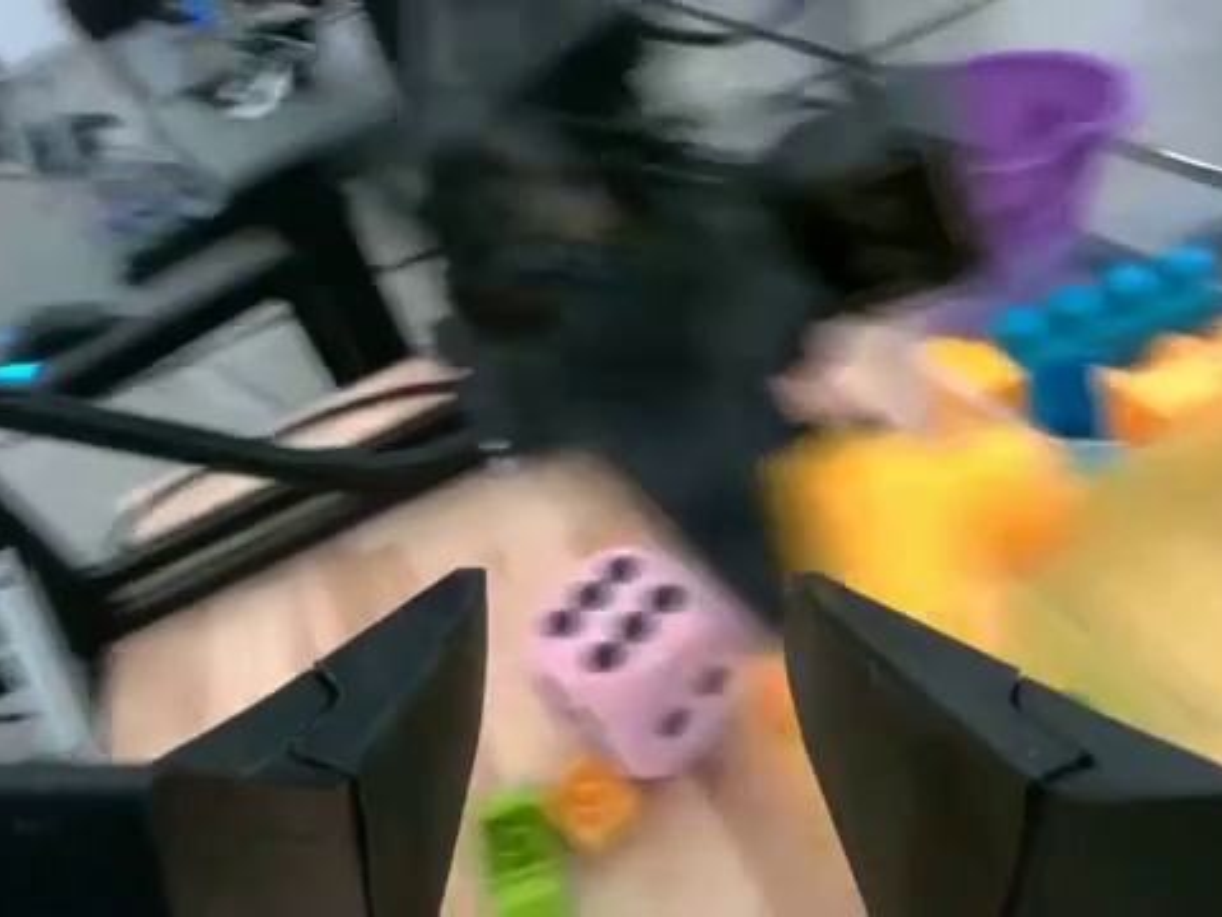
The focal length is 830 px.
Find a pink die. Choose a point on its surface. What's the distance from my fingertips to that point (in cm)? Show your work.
Where the fingertips would meet: pixel (643, 604), depth ≈ 10.9 cm
Pink die: pixel (632, 655), depth ≈ 35.7 cm
Forward = object depth - fingertip depth = 35.7 - 10.9 = 24.8 cm
Right of the fingertips ≈ 1.9 cm
Down from the fingertips ≈ 6.4 cm
Total distance = √(forward² + right² + down²) = √(24.8² + 1.9² + 6.4²) = 25.7 cm
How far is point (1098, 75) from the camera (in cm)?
48.7
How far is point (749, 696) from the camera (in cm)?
41.4
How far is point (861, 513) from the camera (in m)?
0.182
